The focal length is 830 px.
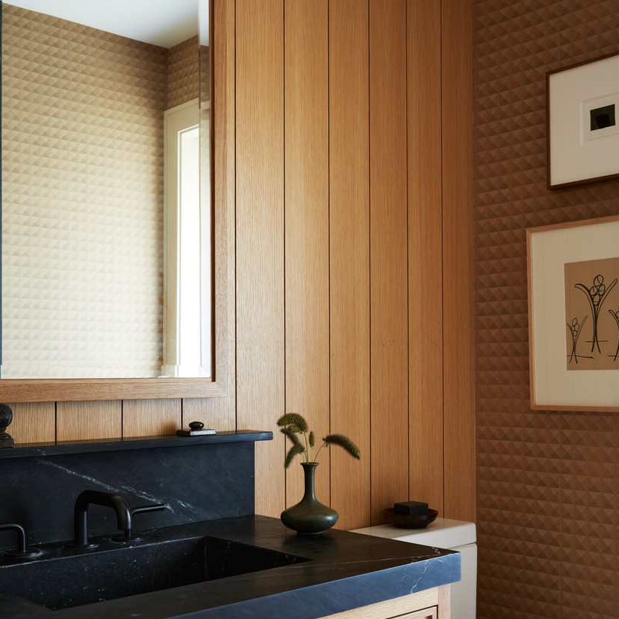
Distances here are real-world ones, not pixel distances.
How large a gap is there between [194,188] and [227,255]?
7.2 inches

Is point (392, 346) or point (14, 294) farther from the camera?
point (392, 346)

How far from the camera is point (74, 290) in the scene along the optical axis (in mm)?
1722

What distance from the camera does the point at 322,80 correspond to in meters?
2.25

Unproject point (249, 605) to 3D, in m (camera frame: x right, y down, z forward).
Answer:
(-0.09, 0.42, 1.21)

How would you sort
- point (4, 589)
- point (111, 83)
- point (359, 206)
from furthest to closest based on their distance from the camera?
1. point (359, 206)
2. point (111, 83)
3. point (4, 589)

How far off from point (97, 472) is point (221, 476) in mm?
317

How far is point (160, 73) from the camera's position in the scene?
6.17 ft

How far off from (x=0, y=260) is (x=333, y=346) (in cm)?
93

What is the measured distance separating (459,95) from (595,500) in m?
1.30

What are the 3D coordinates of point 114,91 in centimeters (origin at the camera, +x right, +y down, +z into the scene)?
(-42, -47, 180)

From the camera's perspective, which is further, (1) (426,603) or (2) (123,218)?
(2) (123,218)

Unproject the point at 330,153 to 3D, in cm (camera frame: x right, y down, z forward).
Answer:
(6, -43, 226)

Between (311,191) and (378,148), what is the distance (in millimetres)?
303

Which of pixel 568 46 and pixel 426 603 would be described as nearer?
pixel 426 603

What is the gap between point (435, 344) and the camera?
252 centimetres

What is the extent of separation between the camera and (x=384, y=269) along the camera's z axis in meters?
2.39

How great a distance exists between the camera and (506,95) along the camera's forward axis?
8.52ft

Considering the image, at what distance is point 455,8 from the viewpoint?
104 inches

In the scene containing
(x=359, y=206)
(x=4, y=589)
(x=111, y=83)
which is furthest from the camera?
(x=359, y=206)

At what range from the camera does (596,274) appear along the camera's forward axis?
2.33 meters

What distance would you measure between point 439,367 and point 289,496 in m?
0.68

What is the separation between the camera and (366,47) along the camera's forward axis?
2371 millimetres
